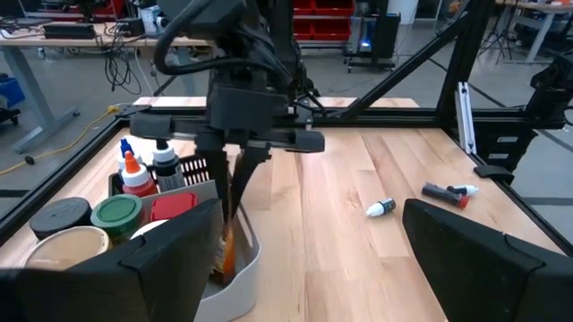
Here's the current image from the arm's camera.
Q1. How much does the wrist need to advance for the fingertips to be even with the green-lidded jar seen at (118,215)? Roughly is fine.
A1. Approx. 13 cm.

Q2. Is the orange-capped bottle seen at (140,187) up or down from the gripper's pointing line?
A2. Shift down.

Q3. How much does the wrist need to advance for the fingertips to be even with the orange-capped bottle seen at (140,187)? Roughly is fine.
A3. Approx. 21 cm.

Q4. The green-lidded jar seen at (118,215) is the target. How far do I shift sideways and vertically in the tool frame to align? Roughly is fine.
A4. The gripper should go 16 cm to the left and 8 cm down.

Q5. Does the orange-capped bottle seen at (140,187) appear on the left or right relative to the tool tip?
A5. Pretty sure it's left.

